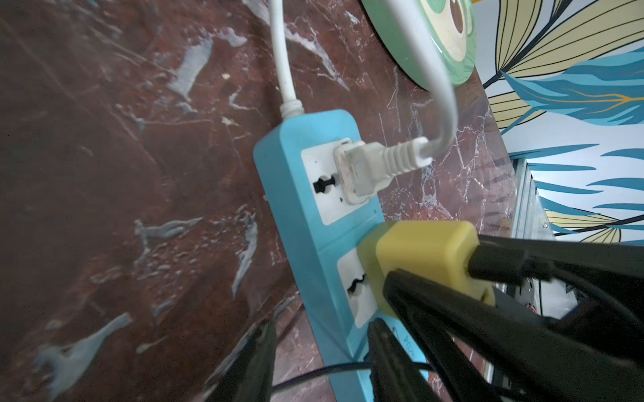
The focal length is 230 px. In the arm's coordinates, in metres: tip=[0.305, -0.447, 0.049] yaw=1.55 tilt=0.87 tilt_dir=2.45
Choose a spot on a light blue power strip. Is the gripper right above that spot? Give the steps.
Light blue power strip: at (316, 243)
Where the gripper would land: (286, 310)
Error right in the image: about -0.002 m
Error up in the image: about 0.033 m
Image right, in the arm's axes = (cos(yaw), sin(yaw)) = (cos(1.55), sin(1.55)) = (0.021, 1.000)
Image up, in the arm's axes = (-sin(yaw), cos(yaw)) = (-1.000, 0.021)
Move = error right * image right + error up * image up = -0.002 * (0.021, 1.000) + 0.033 * (-1.000, 0.021) = (-0.033, -0.001) m
Goal = tip + move = (0.305, -0.447) + (-0.033, -0.001) = (0.272, -0.448) m
Length of the move = sqrt((-0.033)^2 + (-0.001)^2) = 0.033 m
Lined up (within 0.02 m)? 0.033 >= 0.02, so no
